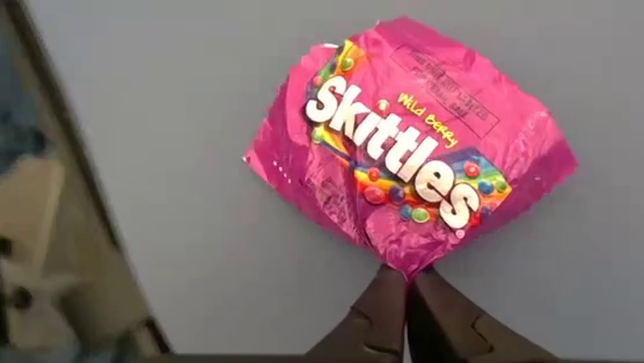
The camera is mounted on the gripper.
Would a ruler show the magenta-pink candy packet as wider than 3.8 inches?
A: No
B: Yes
A
